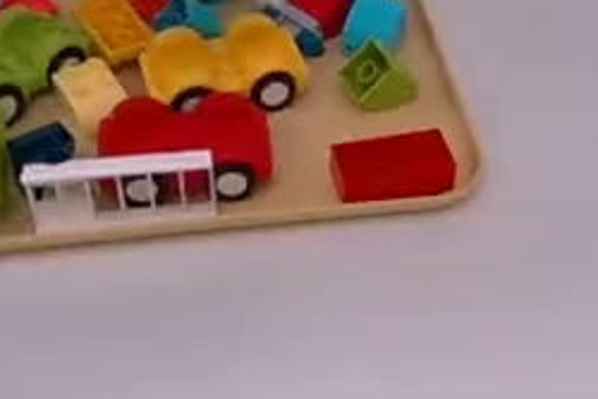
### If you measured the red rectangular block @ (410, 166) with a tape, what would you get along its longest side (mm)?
67 millimetres.

